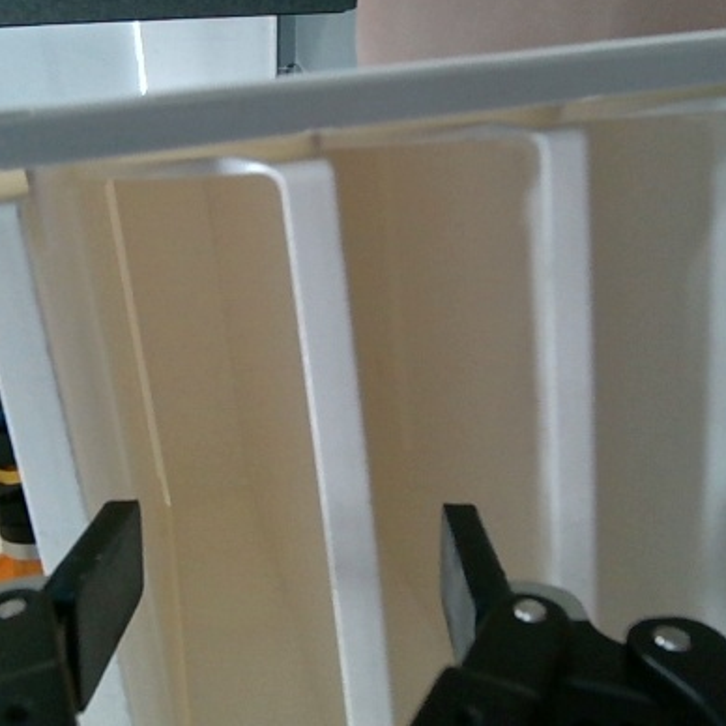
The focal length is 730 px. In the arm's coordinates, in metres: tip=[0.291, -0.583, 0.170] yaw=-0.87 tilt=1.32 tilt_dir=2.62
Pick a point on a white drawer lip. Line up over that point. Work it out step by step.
White drawer lip: at (324, 446)
Going straight down, the gripper lands at: (371, 540)
Gap right in the image ≈ -0.011 m
Gap up in the image ≈ 0.021 m
Image right, in the arm's axes = (cos(yaw), sin(yaw)) = (cos(-0.87), sin(-0.87)) = (0.645, -0.764)
Image up, in the arm's axes = (-sin(yaw), cos(yaw)) = (0.764, 0.645)
Move = gap right × image right + gap up × image up = -0.011 × (0.645, -0.764) + 0.021 × (0.764, 0.645) = (0.009, 0.022) m
New position = tip + move = (0.291, -0.583) + (0.009, 0.022) = (0.300, -0.561) m
Length of the move = √(0.009² + 0.022²) = 0.024 m
Lined up before moving (within 0.02 m)? 0.024 ≥ 0.02, so no
